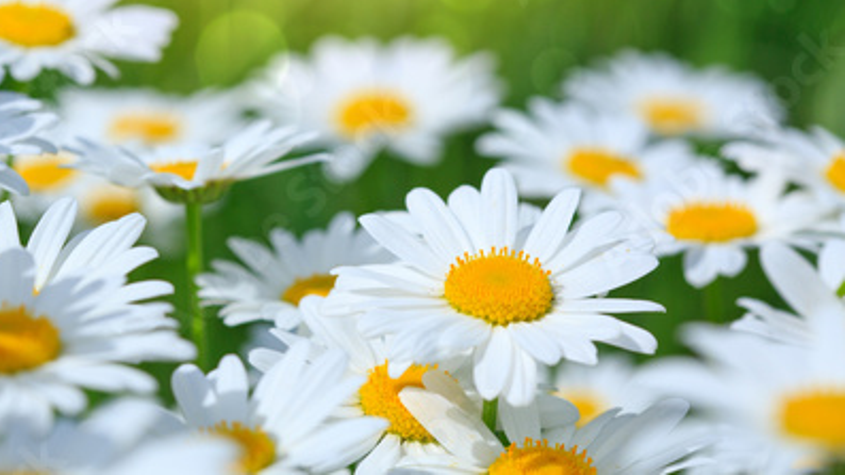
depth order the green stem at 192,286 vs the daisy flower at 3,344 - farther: The green stem
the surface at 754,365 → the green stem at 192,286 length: 13.0 centimetres
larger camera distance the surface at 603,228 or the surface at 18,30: The surface at 18,30
